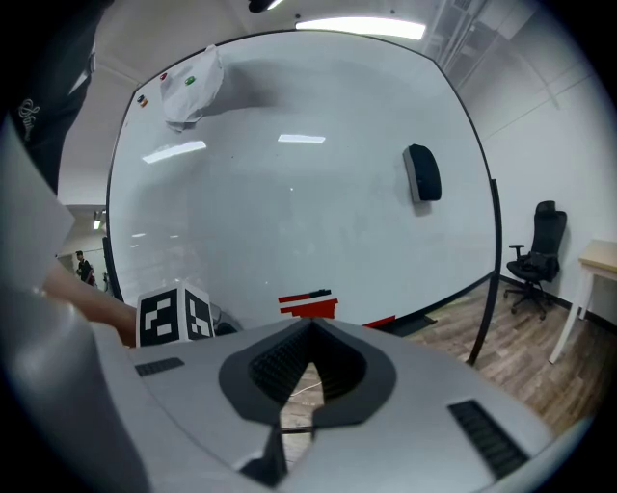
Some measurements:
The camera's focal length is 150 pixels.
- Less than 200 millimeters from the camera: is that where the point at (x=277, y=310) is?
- Nope.
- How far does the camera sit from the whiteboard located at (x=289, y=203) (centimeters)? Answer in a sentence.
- The camera sees the whiteboard located at (x=289, y=203) at a depth of 23.7 centimeters.
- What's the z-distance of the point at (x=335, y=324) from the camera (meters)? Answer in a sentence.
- In camera coordinates, the point at (x=335, y=324) has a depth of 0.094 meters.
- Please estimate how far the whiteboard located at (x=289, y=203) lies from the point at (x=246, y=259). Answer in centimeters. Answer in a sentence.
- Going straight from the whiteboard located at (x=289, y=203) to the point at (x=246, y=259) covers 12.2 centimeters.
